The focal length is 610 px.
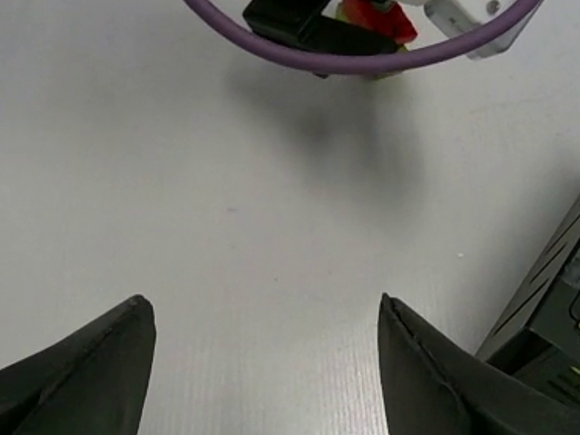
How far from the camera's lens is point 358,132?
0.439 m

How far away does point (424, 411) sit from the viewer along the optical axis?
10.0 cm

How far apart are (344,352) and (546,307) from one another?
148 millimetres

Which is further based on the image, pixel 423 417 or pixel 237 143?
pixel 237 143

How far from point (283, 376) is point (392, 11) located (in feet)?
0.857

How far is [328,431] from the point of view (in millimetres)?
341

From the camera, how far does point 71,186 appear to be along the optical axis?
41.8cm

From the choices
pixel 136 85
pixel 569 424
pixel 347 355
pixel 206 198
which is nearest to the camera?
pixel 569 424

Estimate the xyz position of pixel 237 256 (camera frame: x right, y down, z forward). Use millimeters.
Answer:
(-34, 25, 393)

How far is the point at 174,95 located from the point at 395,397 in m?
0.369

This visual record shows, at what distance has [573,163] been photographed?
42.7cm

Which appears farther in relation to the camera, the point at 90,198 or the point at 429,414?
the point at 90,198

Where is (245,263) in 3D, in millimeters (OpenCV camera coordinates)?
(-29, 30, 391)

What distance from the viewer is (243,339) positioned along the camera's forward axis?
0.366 metres

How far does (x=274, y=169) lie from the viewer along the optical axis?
0.424 meters

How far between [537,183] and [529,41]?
132 millimetres

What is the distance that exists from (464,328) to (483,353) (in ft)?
0.154

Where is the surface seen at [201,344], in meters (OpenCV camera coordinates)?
(-0.054, 0.077, 0.365)

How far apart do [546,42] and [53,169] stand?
38.5 centimetres

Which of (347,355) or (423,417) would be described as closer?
(423,417)

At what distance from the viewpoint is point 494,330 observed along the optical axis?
35.1cm

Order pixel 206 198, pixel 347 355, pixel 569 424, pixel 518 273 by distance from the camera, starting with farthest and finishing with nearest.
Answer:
pixel 206 198 > pixel 518 273 > pixel 347 355 > pixel 569 424

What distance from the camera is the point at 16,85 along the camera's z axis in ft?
1.508
